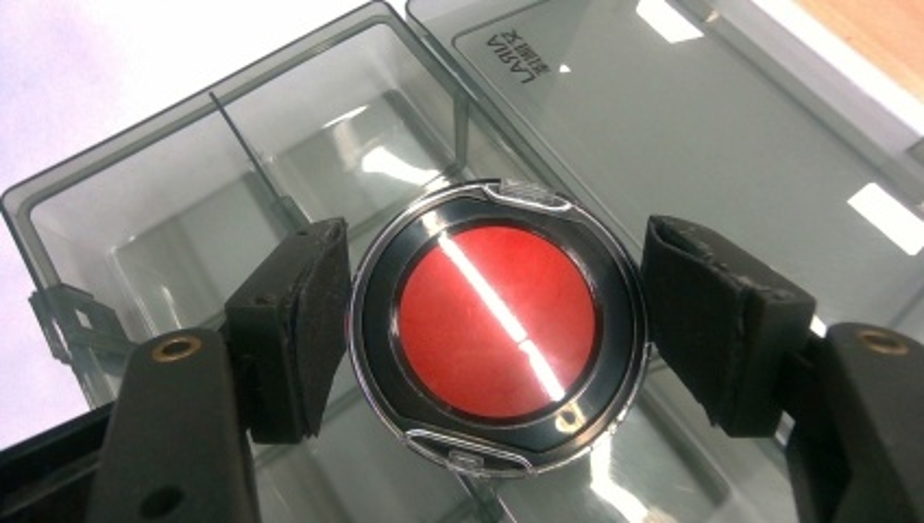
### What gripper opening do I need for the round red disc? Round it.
About 4 centimetres

